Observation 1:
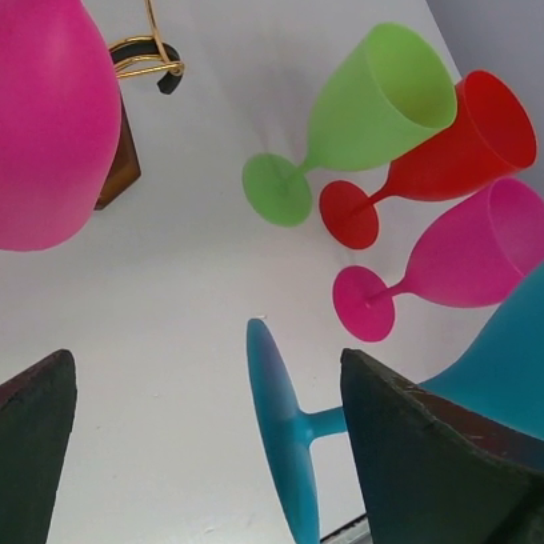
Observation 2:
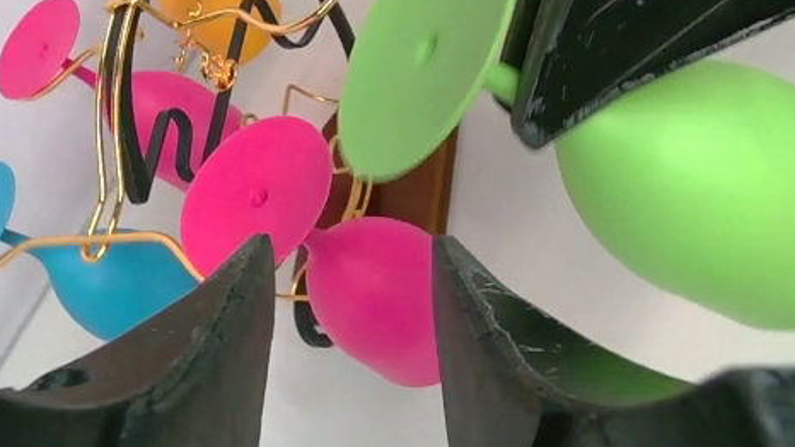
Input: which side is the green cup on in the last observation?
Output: Right
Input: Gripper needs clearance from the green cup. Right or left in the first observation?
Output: Left
